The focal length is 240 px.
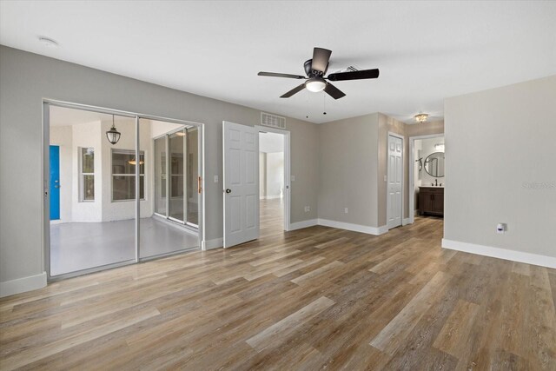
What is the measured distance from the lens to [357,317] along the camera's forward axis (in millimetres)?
2127

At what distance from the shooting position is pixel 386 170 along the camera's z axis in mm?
5465

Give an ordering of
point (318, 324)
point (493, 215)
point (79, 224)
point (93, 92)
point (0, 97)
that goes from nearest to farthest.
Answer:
point (318, 324)
point (0, 97)
point (93, 92)
point (493, 215)
point (79, 224)

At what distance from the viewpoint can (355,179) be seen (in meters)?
5.54

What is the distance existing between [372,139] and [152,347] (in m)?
5.06

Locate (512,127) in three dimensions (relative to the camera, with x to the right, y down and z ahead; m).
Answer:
(3.51, -0.87, 3.58)

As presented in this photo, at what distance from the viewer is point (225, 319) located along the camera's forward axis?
211 centimetres

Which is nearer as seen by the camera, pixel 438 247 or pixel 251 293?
pixel 251 293

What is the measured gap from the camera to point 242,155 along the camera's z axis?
450 cm

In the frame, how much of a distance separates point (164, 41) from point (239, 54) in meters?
0.76

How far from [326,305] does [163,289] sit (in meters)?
1.77

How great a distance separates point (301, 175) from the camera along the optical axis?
5891mm

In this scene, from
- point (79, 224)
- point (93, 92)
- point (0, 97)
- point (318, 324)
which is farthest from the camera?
point (79, 224)

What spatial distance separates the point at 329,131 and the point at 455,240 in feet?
11.4

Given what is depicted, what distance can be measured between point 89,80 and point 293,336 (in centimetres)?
370

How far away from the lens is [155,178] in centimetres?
702

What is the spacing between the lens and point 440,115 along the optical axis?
5207 mm

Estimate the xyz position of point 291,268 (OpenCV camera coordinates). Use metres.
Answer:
(0.18, 1.13, 3.28)

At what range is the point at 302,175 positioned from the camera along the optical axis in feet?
19.5

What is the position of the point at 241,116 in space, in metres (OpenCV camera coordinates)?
(-0.72, -1.33, 4.64)

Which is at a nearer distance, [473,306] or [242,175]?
[473,306]

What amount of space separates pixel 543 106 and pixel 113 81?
590cm

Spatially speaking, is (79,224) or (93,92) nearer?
(93,92)
